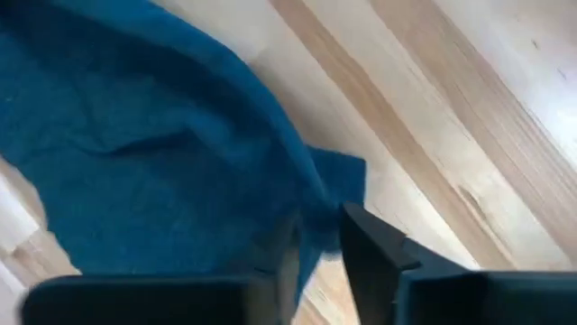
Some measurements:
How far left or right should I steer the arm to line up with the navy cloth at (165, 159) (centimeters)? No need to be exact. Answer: For the navy cloth at (165, 159): 9 cm left.
